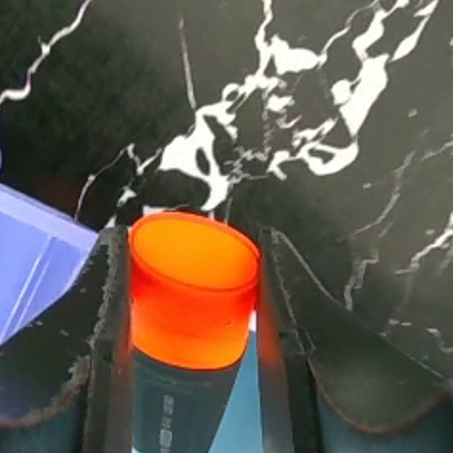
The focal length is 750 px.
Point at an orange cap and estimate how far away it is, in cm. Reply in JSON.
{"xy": [192, 264], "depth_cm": 13.5}
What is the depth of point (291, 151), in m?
0.271
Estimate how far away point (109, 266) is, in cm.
12.2
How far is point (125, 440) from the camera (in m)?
0.098
